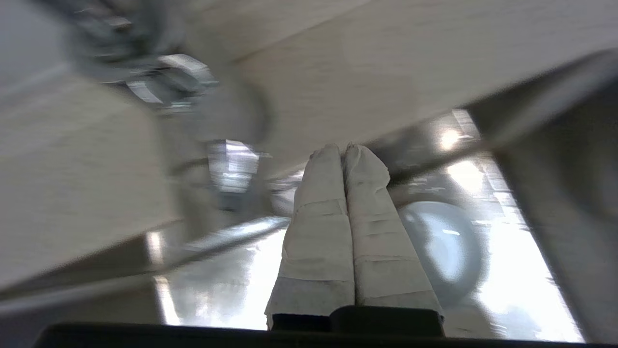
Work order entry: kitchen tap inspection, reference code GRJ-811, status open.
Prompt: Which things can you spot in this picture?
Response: I can see a metal faucet, a shiny metal sink, a pale round dish, a light countertop and two gripper fingers wrapped in whitish material.

Prompt: Need depth of the spot at column 444, row 241 from the camera. (Unit: centimeters) A rough figure will do.
Response: Approximately 37 centimeters.

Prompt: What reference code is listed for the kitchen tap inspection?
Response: It's GRJ-811.

Prompt: How far away from the viewer does the spot at pixel column 420, row 76 sit, in centimeters? A rough figure will do.
Response: Around 21 centimeters.

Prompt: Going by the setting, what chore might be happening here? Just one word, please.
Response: Dishwashing

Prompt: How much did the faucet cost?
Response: Can't tell from the photo.

Prompt: How far into the scene is the spot at pixel column 49, row 163, counting from the camera, in centimeters? A rough figure will do.
Response: It's roughly 24 centimeters from the lens.

